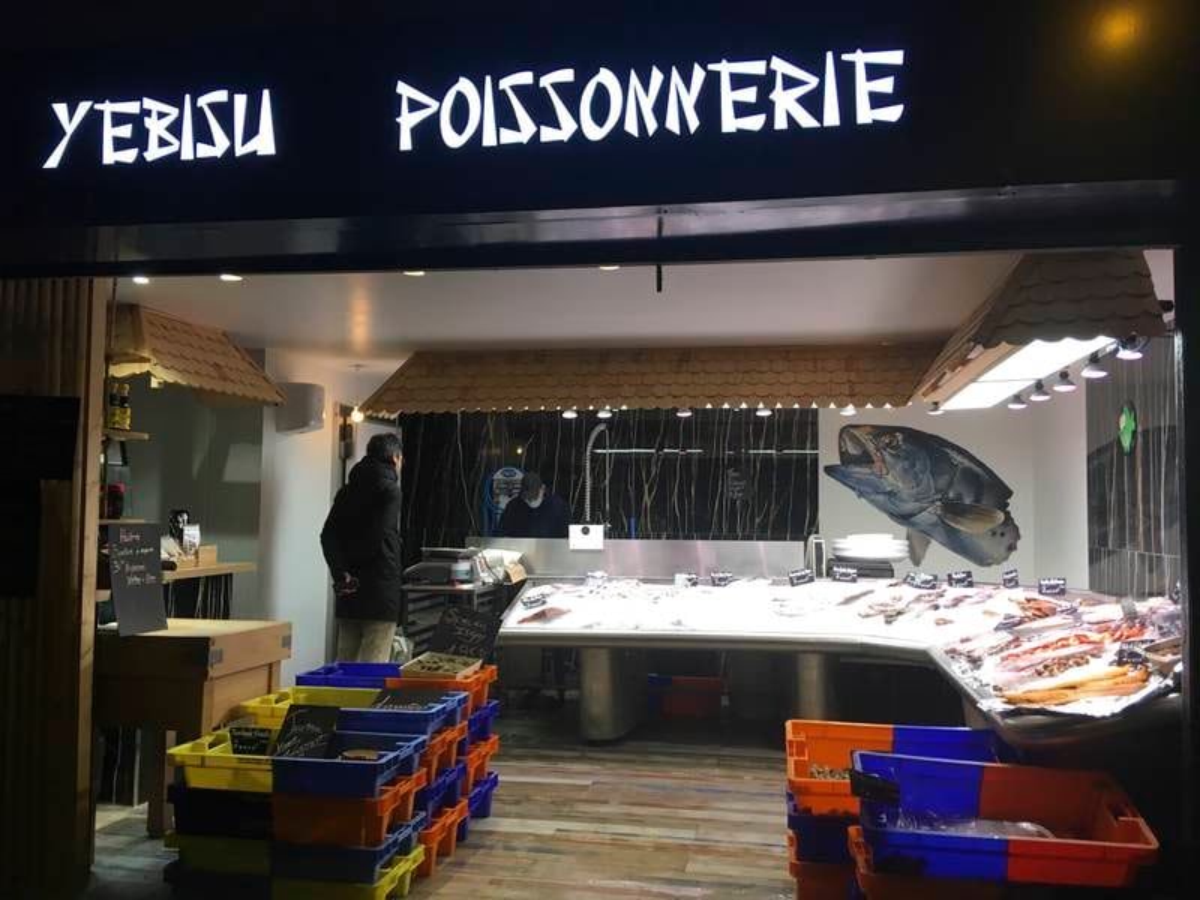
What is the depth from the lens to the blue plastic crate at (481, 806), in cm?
477.0
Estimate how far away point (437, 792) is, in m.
4.203
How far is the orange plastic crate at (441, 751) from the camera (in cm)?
418.0
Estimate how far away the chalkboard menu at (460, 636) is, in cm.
485.2
